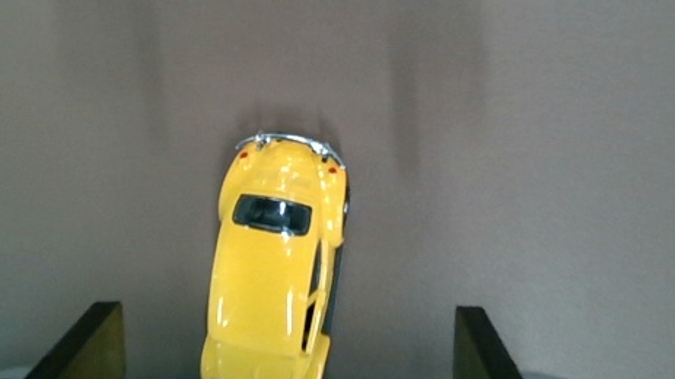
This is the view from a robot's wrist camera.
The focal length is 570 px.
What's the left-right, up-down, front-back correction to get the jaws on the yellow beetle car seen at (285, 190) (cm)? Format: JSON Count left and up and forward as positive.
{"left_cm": 0, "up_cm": 3, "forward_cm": 2}
